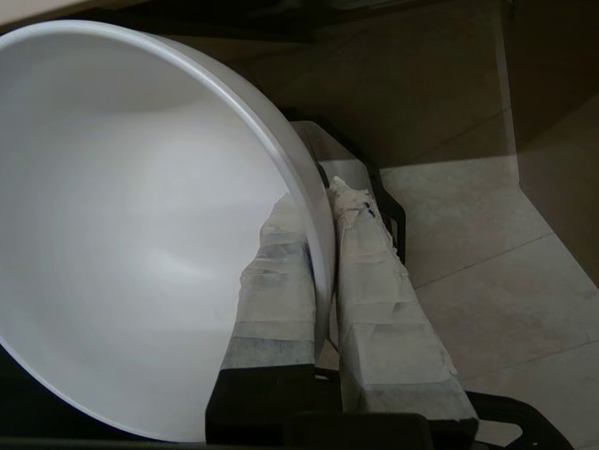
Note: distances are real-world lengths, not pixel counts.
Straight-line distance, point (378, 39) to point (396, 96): 4.9 in.
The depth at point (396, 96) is 36.9 in.
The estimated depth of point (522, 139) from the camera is 33.3 in.
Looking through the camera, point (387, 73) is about 36.3 in away.
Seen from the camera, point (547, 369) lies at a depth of 44.2 in.
